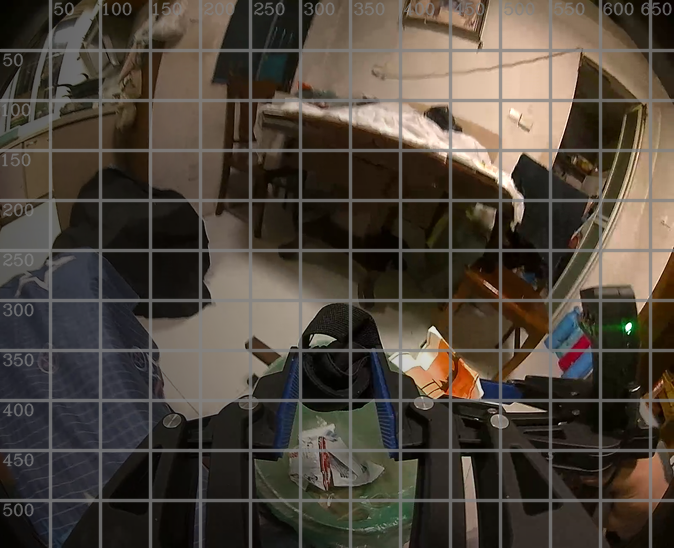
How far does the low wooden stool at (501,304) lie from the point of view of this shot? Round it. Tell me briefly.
I'd estimate 76 centimetres.

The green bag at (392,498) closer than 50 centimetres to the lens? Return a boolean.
True

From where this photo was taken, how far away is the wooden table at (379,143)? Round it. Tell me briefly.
Somewhere near 58 centimetres.

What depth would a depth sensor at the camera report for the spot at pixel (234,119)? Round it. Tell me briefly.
127 centimetres or so.

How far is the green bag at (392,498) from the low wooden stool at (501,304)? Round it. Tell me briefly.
approx 75 centimetres

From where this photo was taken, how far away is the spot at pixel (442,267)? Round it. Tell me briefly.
Depth: 139 centimetres.

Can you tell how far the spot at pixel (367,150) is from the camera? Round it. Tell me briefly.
Maybe 60 centimetres.

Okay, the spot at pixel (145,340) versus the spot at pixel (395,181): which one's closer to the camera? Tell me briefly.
The spot at pixel (145,340).

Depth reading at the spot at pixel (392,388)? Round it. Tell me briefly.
About 9 centimetres.

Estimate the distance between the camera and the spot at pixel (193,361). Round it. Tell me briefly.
It's about 76 centimetres away.

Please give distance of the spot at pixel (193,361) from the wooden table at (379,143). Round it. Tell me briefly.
Straight line: 87 centimetres.

